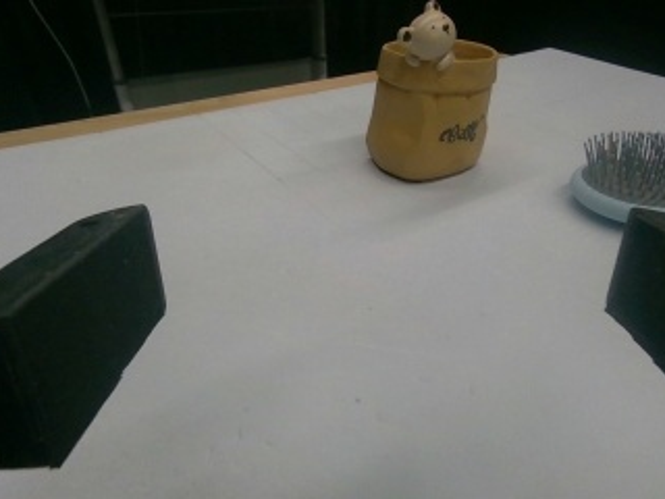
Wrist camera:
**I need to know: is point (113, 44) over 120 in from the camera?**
no

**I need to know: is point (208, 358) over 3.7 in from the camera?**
yes

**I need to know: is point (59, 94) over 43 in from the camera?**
yes

